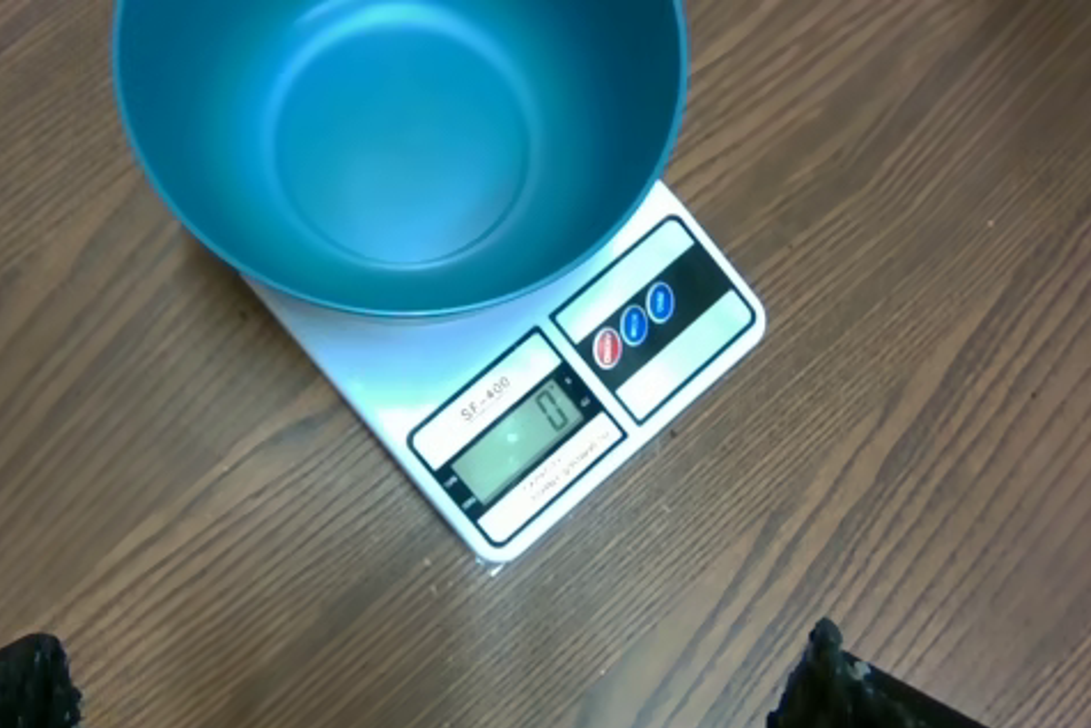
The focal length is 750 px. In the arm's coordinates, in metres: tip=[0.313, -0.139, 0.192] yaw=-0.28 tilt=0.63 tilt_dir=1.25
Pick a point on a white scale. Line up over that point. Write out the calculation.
White scale: at (589, 414)
Where the gripper would land: (421, 590)
Error right in the image: about 0.063 m
Error up in the image: about 0.068 m
Image right, in the arm's axes = (cos(yaw), sin(yaw)) = (cos(-0.28), sin(-0.28)) = (0.961, -0.276)
Image up, in the arm's axes = (-sin(yaw), cos(yaw)) = (0.276, 0.961)
Move = error right * image right + error up * image up = 0.063 * (0.961, -0.276) + 0.068 * (0.276, 0.961) = (0.079, 0.048) m
Target = tip + move = (0.313, -0.139) + (0.079, 0.048) = (0.392, -0.091) m
Distance to move = sqrt(0.079^2 + 0.048^2) = 0.092 m
Lined up already (within 0.02 m)? 0.092 >= 0.02, so no
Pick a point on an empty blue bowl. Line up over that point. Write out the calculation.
Empty blue bowl: at (396, 138)
Where the gripper would land: (421, 590)
Error right in the image: about -0.012 m
Error up in the image: about 0.166 m
Image right, in the arm's axes = (cos(yaw), sin(yaw)) = (cos(-0.28), sin(-0.28)) = (0.961, -0.276)
Image up, in the arm's axes = (-sin(yaw), cos(yaw)) = (0.276, 0.961)
Move = error right * image right + error up * image up = -0.012 * (0.961, -0.276) + 0.166 * (0.276, 0.961) = (0.034, 0.163) m
Target = tip + move = (0.313, -0.139) + (0.034, 0.163) = (0.347, 0.024) m
Distance to move = sqrt(0.034^2 + 0.163^2) = 0.167 m
Lined up already (within 0.02 m)? 0.167 >= 0.02, so no
